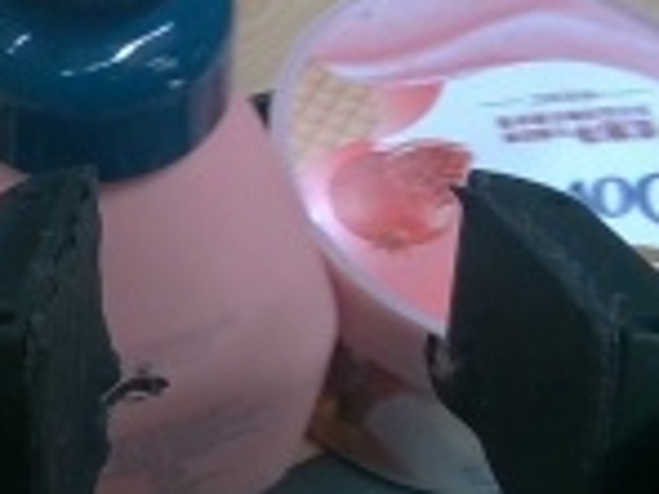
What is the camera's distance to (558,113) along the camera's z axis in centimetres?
19.5

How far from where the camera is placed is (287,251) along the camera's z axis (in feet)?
0.495

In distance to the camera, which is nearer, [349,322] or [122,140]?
[122,140]

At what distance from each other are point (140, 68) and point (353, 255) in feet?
0.224

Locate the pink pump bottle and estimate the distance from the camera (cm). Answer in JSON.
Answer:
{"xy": [140, 269], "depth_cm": 13.1}

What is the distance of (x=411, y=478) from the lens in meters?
0.217

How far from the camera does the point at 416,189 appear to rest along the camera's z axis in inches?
7.13

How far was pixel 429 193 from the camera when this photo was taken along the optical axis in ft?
0.593

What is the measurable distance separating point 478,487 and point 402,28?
3.94 inches

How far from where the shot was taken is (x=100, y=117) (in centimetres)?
11.5

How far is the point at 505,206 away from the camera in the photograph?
9.9cm

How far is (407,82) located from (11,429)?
13.6cm

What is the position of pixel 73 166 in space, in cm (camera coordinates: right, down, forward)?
(-3.1, -1.0, 11.4)

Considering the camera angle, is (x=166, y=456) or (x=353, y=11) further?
(x=353, y=11)

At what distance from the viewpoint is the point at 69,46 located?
0.110 m

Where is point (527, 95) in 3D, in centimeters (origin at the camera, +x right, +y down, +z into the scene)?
(3.8, -3.0, 19.7)

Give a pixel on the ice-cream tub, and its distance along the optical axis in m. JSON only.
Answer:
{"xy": [545, 157], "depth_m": 0.189}

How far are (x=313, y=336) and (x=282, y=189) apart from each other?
0.027 meters

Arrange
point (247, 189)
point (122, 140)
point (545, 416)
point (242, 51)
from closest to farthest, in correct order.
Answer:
point (545, 416)
point (122, 140)
point (247, 189)
point (242, 51)
